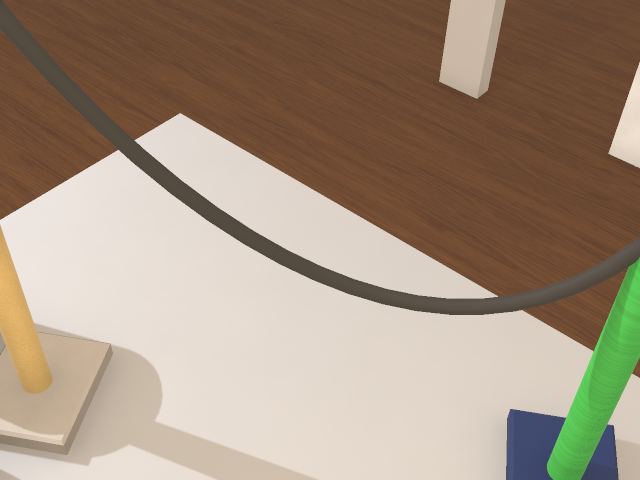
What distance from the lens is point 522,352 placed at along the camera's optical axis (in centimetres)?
57.3

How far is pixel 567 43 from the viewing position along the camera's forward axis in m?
2.189

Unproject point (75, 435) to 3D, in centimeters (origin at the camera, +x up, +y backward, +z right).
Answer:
(-12.2, -51.5, -15.3)

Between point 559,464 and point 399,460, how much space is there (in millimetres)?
96

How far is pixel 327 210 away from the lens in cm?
67.3

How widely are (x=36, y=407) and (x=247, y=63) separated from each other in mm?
1662

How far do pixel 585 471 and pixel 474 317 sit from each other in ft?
0.460

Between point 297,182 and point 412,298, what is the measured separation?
0.304 meters

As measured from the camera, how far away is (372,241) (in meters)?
0.649

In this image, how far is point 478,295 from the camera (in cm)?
61.0

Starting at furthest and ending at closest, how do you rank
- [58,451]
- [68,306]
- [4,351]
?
[68,306] > [4,351] > [58,451]

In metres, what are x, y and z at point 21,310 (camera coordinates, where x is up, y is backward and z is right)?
(-0.040, -0.473, -0.171)

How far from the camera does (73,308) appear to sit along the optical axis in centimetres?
59.2

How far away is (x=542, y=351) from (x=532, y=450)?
0.093 metres

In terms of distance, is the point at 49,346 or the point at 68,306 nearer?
the point at 49,346

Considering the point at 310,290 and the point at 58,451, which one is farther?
the point at 310,290

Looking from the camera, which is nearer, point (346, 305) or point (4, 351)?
point (4, 351)

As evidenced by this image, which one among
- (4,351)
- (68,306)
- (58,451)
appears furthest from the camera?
(68,306)

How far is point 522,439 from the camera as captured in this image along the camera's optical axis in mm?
506

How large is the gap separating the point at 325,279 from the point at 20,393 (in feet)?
0.775

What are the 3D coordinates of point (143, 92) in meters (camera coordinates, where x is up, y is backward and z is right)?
(0.355, -1.982, -0.424)

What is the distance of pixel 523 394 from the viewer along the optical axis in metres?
0.548

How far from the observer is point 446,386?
0.551 m
